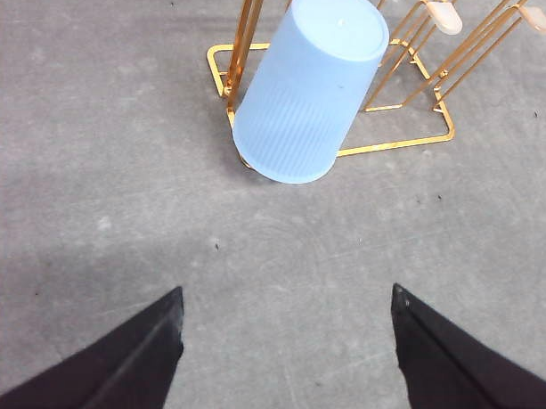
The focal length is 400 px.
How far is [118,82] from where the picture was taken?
0.342 meters

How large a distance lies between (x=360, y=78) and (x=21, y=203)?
0.783ft

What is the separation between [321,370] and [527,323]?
0.645 ft

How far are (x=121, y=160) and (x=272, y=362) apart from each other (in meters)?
0.186

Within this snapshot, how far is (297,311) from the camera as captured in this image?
30.2 centimetres

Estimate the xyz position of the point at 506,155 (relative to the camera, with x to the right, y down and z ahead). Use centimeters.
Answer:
(24.8, -5.2, 42.3)

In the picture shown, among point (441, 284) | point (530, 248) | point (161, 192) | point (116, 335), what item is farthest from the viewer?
point (530, 248)

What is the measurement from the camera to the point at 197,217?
1.024 feet

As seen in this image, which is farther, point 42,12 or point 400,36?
point 400,36

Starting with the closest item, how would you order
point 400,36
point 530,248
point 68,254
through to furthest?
point 68,254, point 530,248, point 400,36

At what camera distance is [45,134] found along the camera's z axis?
30.9 centimetres

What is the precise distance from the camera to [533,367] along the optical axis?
1.089ft

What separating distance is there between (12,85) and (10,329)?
0.598 ft

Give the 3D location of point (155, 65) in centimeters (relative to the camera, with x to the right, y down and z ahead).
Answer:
(-10.2, -12.1, 35.8)

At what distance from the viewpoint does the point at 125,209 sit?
301mm

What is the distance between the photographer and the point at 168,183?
318 mm

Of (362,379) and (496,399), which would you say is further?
(362,379)

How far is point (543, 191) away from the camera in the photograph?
416mm

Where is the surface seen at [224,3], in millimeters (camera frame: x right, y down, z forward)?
(-48, -202, 409)

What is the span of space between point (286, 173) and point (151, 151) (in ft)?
0.375

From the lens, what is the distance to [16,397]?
72mm

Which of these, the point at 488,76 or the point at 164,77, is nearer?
the point at 164,77

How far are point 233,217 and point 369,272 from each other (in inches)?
4.69
